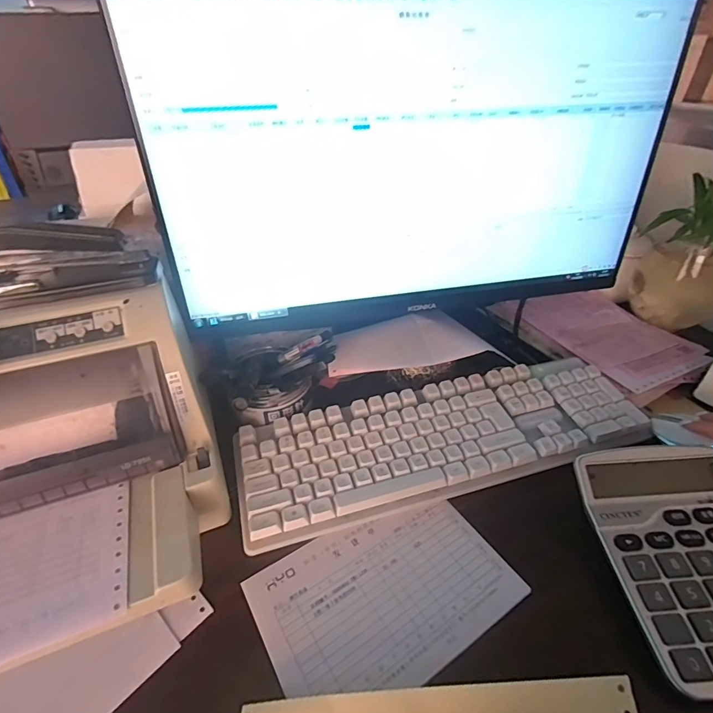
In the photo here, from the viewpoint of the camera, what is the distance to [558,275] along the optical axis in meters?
0.54

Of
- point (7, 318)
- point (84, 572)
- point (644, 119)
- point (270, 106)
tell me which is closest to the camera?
point (84, 572)

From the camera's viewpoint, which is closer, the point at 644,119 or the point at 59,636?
the point at 59,636

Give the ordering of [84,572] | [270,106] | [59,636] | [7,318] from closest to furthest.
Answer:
[59,636], [84,572], [7,318], [270,106]

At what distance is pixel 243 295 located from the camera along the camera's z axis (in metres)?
0.46

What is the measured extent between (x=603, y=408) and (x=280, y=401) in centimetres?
36.0

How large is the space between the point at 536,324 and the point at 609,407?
0.598 feet

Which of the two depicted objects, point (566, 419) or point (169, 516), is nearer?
point (169, 516)

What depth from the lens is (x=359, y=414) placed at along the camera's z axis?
0.46m

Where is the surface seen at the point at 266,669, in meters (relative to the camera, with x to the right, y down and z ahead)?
(-0.064, 0.222, 0.300)

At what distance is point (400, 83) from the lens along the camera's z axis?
1.255 ft

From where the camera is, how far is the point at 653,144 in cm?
47.5

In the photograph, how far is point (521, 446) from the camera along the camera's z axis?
428 mm

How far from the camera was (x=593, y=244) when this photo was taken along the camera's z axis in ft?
1.74

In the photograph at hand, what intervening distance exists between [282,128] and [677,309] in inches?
25.49

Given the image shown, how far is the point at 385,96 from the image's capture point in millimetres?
386

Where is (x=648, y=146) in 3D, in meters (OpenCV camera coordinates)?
(0.333, -0.238, 0.475)

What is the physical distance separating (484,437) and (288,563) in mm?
226

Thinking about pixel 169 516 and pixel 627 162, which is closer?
pixel 169 516

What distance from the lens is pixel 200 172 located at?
0.39 m

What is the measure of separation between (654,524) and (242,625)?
0.35 metres

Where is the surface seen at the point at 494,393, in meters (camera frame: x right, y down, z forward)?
(0.159, 0.043, 0.480)

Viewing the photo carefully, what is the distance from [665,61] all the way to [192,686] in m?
0.71
